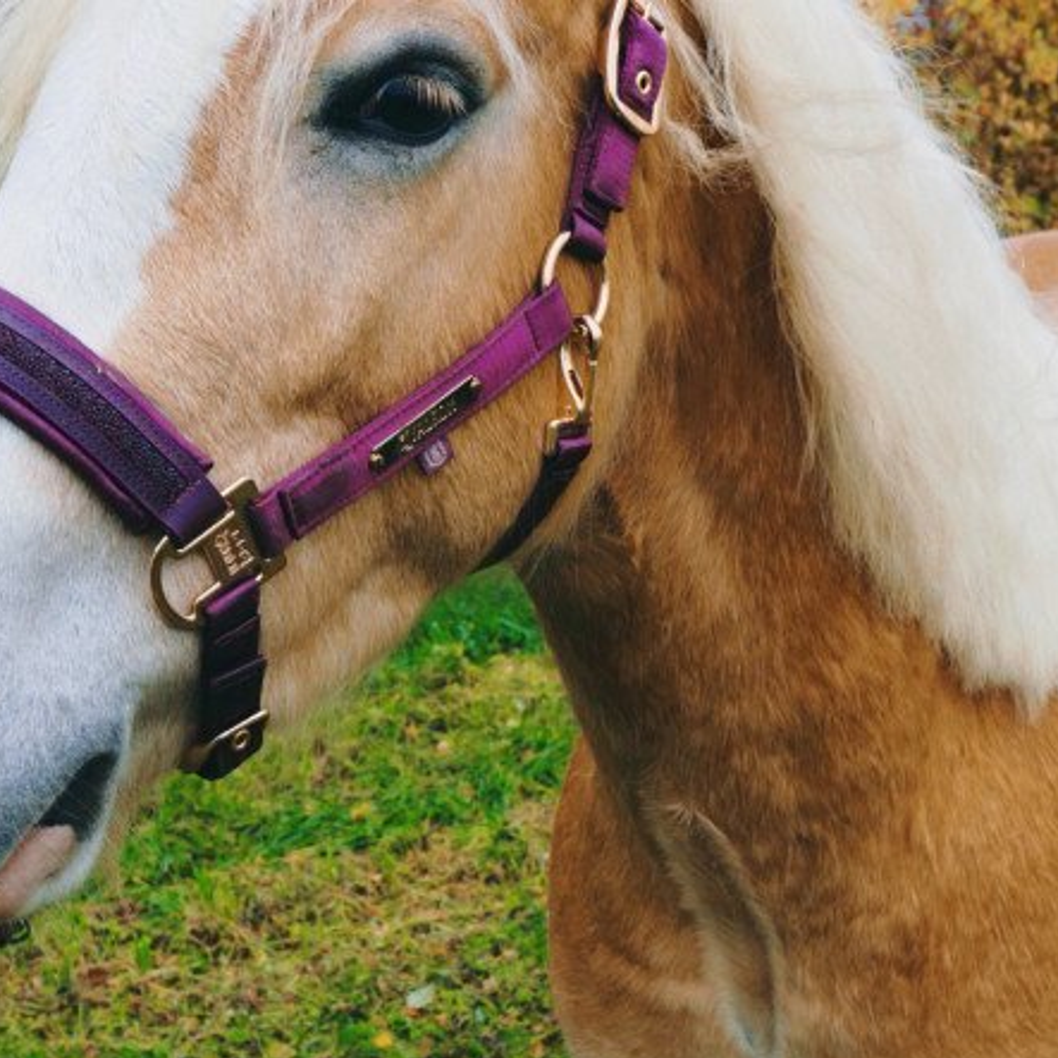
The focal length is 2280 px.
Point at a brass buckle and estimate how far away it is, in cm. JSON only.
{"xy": [218, 557], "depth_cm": 97.0}
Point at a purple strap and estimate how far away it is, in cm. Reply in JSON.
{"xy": [58, 400], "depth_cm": 91.0}
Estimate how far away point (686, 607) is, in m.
1.15
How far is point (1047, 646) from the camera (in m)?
1.18
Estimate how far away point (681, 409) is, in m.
1.13
